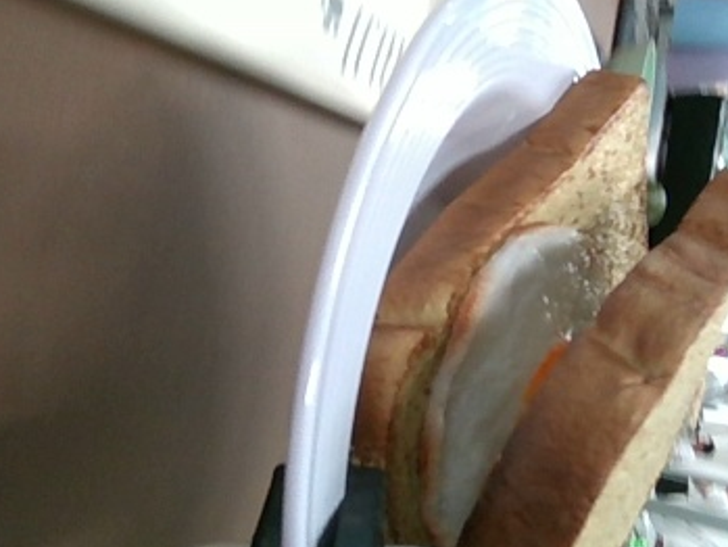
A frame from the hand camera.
<question>Please determine whether the spot at (32, 366) is closer to the camera than the spot at (220, 330).</question>
<answer>yes</answer>
<question>What's the camera's distance to the spot at (434, 21) in cm? A rough figure will do. Say it as you would aloud.</question>
<answer>fourteen centimetres</answer>
<question>Estimate the camera's range to the spot at (706, 282). Give it in cm. A rough figure will do. Say it as you would aloud.</question>
<answer>eighteen centimetres</answer>
<question>hey which is further back, the spot at (280, 178) or the spot at (124, 126)</question>
<answer>the spot at (280, 178)</answer>
<question>distance from camera to the spot at (176, 24) in cm? A rough figure will do. Say it as you would aloud.</question>
<answer>twenty-two centimetres</answer>
<question>What's the as-the-crow-flies distance from the spot at (32, 366) to the spot at (434, 21) in cm? A rough figure will do. Say it as you would aloud.</question>
<answer>thirteen centimetres</answer>
<question>What is the true 3D distance from the spot at (176, 24) to the spot at (706, 282) in cm? A rough figure will do. Say it as you would aloud.</question>
<answer>fifteen centimetres</answer>
